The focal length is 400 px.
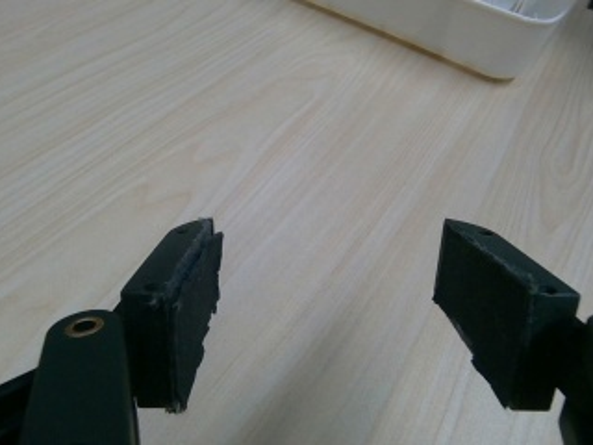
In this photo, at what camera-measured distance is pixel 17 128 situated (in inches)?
8.96

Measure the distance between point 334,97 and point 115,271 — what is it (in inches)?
6.98

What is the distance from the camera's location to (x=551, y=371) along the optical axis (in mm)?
72

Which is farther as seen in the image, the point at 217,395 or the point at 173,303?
the point at 217,395

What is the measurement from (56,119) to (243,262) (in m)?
0.149

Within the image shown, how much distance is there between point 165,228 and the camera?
0.196m

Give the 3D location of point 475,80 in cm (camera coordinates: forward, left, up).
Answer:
(30.0, -13.3, 10.6)

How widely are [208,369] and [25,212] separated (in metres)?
0.122

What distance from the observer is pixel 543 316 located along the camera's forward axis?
0.069m

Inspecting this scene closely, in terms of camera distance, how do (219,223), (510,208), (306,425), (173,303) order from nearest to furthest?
(173,303) < (306,425) < (219,223) < (510,208)

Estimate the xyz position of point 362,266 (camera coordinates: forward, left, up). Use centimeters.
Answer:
(19.4, -3.2, -2.1)

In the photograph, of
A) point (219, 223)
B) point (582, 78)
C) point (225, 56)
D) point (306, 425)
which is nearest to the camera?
point (306, 425)

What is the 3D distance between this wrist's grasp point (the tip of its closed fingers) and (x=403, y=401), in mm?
83

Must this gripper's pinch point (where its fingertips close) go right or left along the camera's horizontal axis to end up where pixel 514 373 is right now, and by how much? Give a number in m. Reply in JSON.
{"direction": "right", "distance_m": 0.031}

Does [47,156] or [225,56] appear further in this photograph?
[225,56]

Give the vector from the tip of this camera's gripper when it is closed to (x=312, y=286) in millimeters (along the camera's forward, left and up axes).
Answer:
(72, 1, -22)

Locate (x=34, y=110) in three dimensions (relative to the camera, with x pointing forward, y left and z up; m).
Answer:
(0.238, 0.157, 0.067)

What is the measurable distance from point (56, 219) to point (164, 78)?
4.87 inches

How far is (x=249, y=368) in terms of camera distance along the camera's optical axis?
0.525 feet

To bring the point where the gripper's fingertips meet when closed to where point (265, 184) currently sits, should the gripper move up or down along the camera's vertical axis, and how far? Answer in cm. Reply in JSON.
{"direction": "up", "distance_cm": 2.8}

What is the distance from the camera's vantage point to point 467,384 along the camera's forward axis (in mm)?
164

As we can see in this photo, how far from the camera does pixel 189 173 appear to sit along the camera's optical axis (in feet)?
0.721

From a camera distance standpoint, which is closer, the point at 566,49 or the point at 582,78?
the point at 582,78

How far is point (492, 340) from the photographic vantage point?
8.0 centimetres

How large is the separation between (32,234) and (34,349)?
0.190 feet

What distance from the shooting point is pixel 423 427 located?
153 millimetres

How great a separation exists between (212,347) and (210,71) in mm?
194
